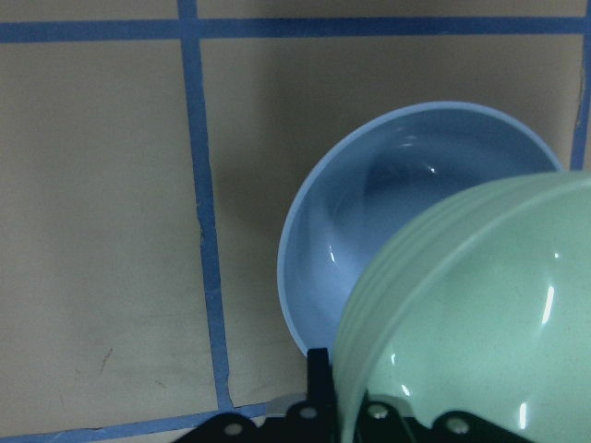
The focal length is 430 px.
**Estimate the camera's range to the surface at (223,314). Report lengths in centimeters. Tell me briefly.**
The distance between the lens and the surface at (223,314) is 26.9 cm.

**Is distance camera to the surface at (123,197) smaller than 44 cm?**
yes

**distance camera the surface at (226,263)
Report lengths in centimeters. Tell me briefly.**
The camera sees the surface at (226,263) at a depth of 26.1 cm.

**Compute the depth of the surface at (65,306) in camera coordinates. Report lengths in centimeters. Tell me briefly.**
From the lens, the surface at (65,306) is about 25.3 cm away.

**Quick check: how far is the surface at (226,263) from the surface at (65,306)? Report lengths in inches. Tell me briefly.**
The 3D distance between the surface at (226,263) and the surface at (65,306) comes to 3.8 in.

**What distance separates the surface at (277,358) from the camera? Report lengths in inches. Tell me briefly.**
Looking through the camera, the surface at (277,358) is about 11.1 in away.

